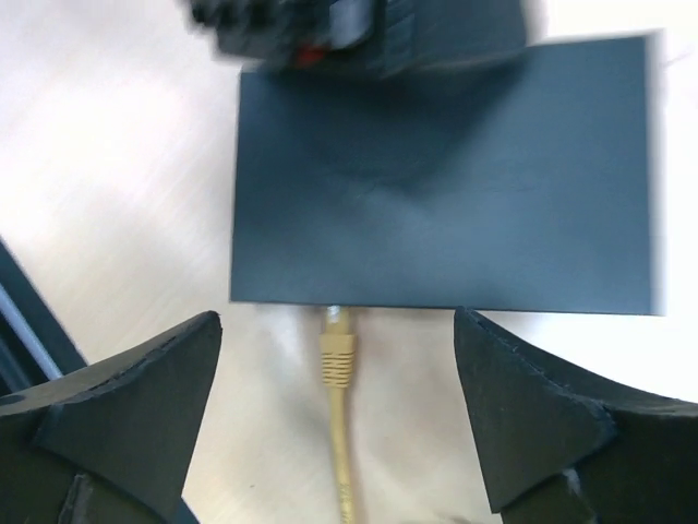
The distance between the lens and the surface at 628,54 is 150 mm.
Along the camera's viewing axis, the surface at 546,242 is 153 mm out.
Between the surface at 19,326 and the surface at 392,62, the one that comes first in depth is the surface at 392,62.
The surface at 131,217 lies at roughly 213 mm from the camera.
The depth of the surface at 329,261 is 170 mm.
